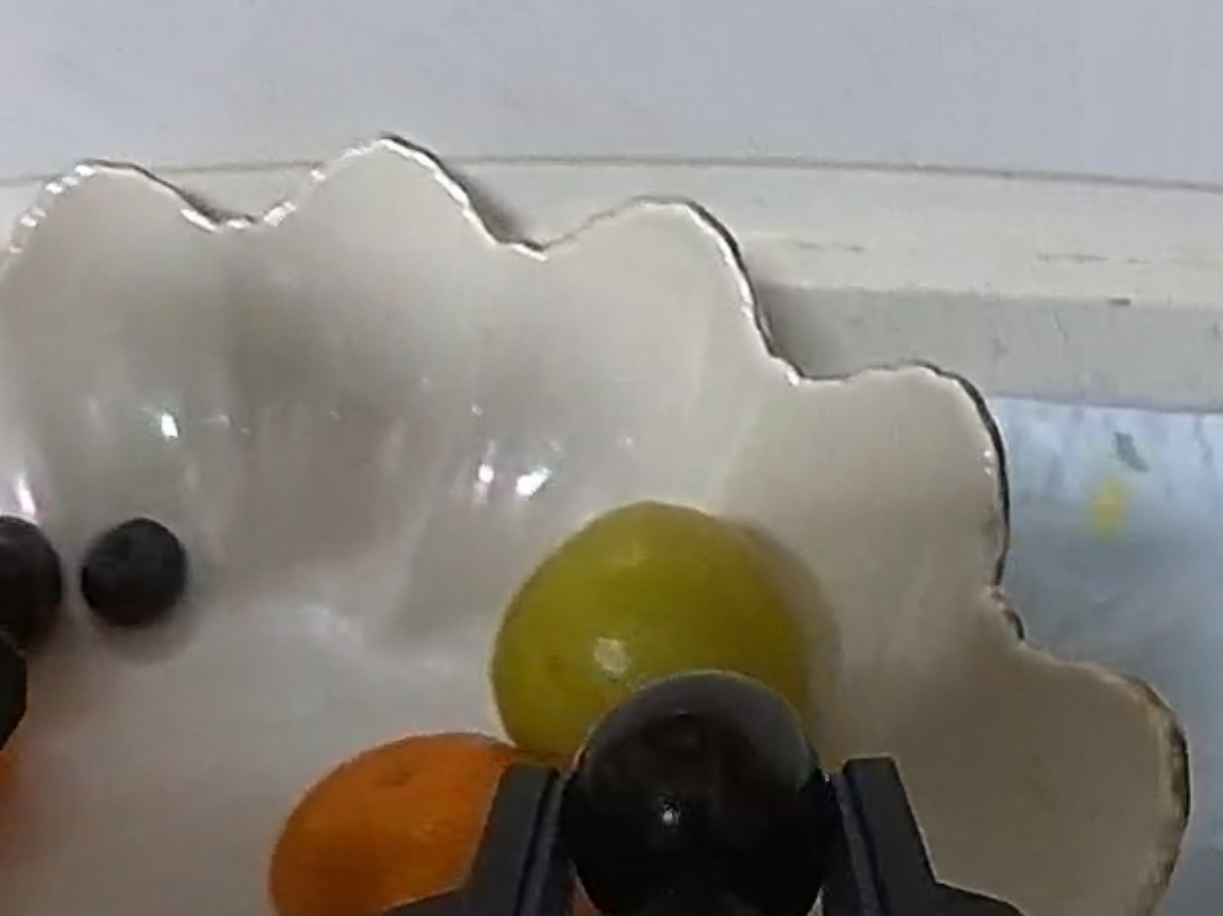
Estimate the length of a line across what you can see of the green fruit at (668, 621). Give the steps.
Physical size: about 4.4 cm
Edge pixels: (493, 652), (785, 601)
Size in the image = sqrt((785 - 493)^2 + (652 - 601)^2) = 296 px
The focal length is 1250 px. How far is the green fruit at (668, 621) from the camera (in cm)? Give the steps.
Depth = focal length * physical size / size in the image = 1250 * 4.4 / 296 = 18.6 cm
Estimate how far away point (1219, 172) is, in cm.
24.3
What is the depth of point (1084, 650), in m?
0.228
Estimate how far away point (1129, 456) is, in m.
0.259
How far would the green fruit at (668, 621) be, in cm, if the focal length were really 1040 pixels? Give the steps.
Depth = focal length * physical size / size in the image = 1040 * 4.4 / 296 = 15.5 cm
